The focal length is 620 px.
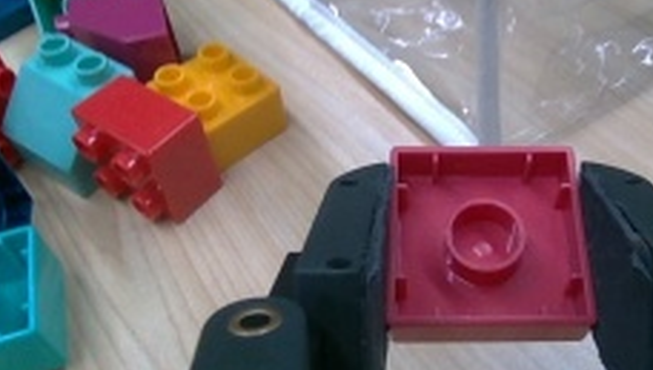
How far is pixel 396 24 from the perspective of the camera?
24.9cm

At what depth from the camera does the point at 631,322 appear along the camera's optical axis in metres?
0.072

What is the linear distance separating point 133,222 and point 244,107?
0.047m

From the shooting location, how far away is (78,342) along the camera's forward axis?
0.574ft

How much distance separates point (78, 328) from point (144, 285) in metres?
0.019

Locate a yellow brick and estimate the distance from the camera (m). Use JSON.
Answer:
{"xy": [219, 96], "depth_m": 0.202}

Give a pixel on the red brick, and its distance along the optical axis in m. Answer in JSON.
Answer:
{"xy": [485, 242], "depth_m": 0.095}

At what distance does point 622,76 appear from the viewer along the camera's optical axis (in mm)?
220

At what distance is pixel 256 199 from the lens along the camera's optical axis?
200mm

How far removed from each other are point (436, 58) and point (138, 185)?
0.117m

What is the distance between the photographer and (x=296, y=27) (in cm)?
25.3

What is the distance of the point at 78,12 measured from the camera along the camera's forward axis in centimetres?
21.6

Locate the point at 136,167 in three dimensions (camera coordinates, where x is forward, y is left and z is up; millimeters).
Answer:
(177, 50, 5)

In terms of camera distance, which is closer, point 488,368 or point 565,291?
point 565,291

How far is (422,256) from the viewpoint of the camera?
95mm

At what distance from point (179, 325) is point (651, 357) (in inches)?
5.23

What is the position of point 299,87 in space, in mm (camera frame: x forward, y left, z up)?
(230, 9, 35)

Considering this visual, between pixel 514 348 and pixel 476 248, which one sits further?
pixel 514 348

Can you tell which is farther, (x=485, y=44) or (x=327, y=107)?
(x=327, y=107)
